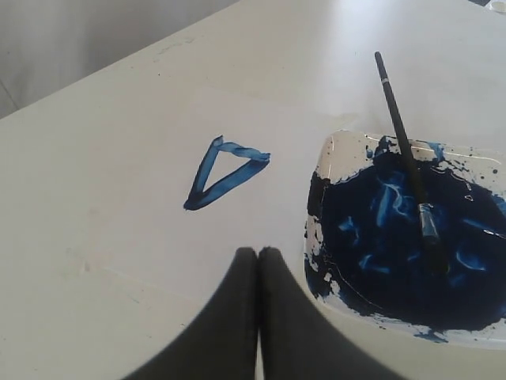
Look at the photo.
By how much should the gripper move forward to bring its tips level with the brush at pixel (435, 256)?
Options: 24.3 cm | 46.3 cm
24.3 cm
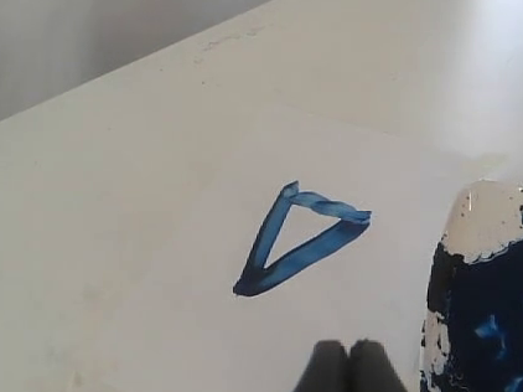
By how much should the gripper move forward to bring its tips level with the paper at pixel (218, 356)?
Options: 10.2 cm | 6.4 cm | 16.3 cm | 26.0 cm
26.0 cm
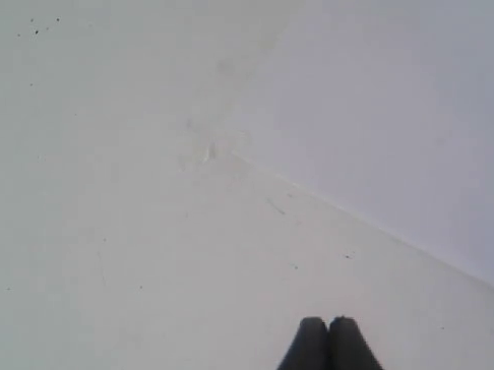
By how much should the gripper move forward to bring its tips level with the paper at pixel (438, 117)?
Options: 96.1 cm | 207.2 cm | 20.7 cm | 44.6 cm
20.7 cm
